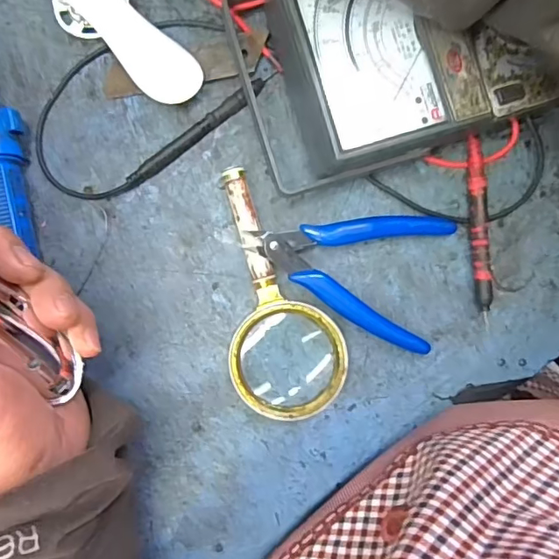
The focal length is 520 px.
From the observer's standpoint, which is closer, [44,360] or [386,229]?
[44,360]

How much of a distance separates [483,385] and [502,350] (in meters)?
0.025

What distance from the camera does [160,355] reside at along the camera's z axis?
30.9cm

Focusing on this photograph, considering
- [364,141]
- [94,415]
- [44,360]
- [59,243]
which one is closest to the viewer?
[44,360]

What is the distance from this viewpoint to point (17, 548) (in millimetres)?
183

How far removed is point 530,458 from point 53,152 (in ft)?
0.981

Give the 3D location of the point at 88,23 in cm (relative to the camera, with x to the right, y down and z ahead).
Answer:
(-11.6, -15.4, 29.8)

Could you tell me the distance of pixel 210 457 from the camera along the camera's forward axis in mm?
311

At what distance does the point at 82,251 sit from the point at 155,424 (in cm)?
11.4

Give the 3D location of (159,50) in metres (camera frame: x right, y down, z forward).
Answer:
(-0.073, -0.137, 0.302)

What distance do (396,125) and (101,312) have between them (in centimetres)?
20.0

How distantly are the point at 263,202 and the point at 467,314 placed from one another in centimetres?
14.1

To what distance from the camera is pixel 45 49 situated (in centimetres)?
30.7

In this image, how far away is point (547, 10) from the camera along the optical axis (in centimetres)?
21.7

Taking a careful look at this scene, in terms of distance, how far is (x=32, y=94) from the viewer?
1.001ft

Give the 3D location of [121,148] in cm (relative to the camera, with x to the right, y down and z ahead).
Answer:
(-9.9, -8.1, 31.0)

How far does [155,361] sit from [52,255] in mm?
91

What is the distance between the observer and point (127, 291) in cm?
30.8

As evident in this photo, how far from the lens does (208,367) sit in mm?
312

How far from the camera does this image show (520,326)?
1.088 ft

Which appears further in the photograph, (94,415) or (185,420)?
(185,420)

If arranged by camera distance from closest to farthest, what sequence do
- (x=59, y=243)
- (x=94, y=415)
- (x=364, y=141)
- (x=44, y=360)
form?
(x=44, y=360)
(x=94, y=415)
(x=364, y=141)
(x=59, y=243)

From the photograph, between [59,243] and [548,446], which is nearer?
[548,446]
